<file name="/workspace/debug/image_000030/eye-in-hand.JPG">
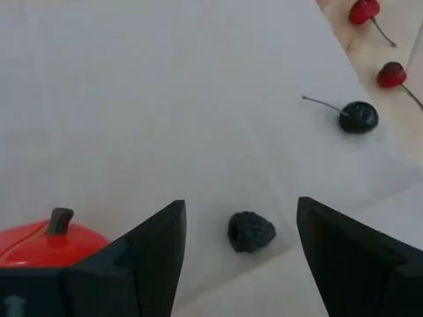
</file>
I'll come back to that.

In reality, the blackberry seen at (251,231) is 3 centimeters wide.
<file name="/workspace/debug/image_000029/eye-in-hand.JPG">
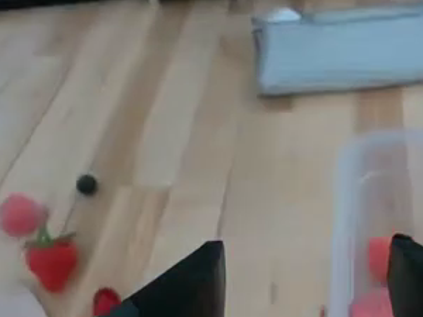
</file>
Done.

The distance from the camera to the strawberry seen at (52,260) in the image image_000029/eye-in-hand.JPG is 30 centimeters.
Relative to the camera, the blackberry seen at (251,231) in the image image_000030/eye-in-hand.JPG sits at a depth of 16 centimeters.
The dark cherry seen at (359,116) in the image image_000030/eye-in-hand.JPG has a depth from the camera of 20 centimeters.
